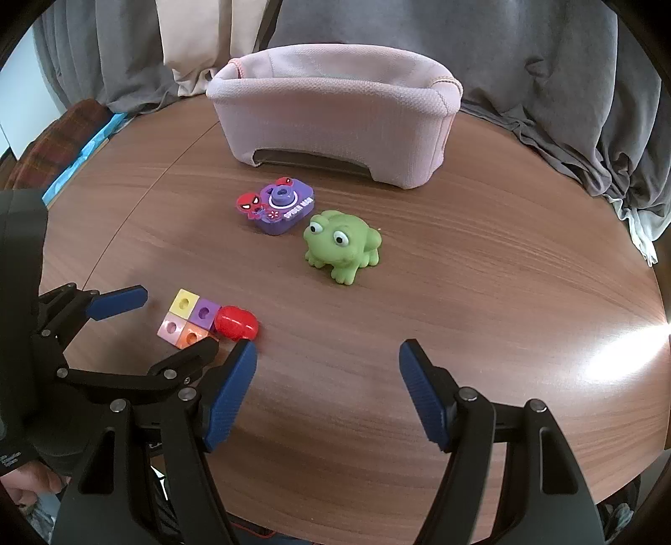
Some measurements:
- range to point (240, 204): 20.3 centimeters
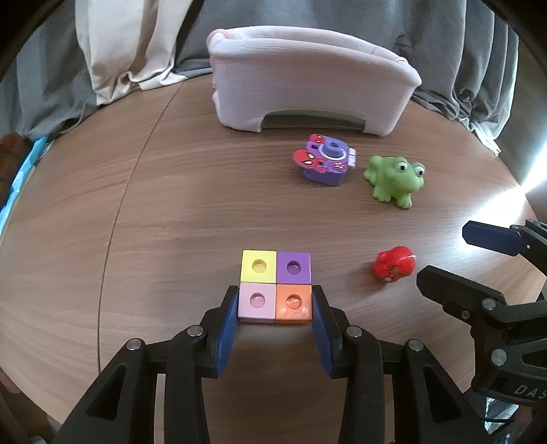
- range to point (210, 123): 22.8 centimeters
